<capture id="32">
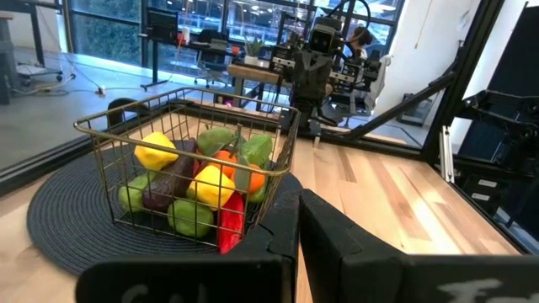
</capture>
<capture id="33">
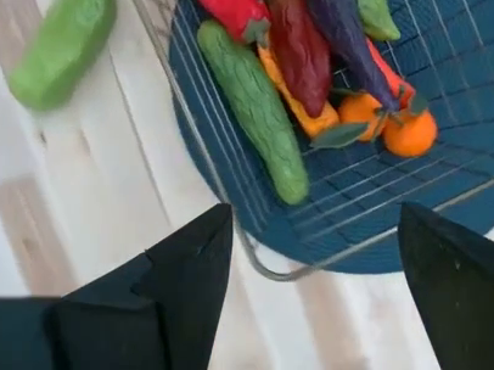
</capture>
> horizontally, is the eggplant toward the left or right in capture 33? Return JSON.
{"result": "right"}
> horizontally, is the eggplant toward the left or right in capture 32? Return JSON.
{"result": "left"}
